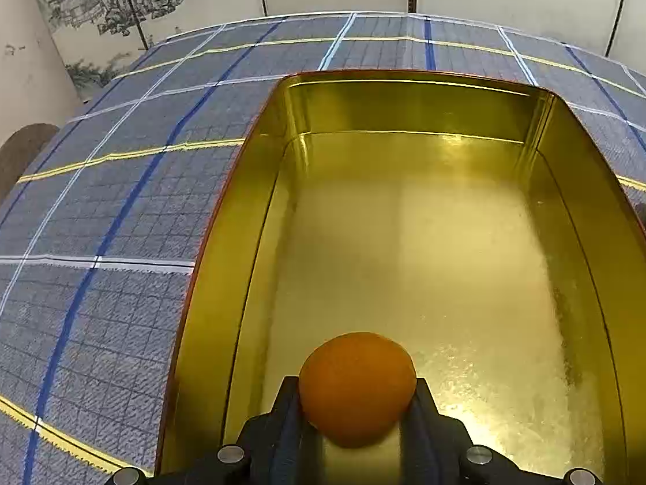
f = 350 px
Along the camera's axes, how far is it from the orange mandarin near (356, 387) to the gold tin near (213, 273) in each of left/right, up/down and forward/back? I need it in centimetres. Roughly is fine.
left: 5 cm, up: 3 cm, forward: 2 cm
If the gripper fingers can only open to 6.1 cm, is the orange mandarin too wide to fit between them?
no
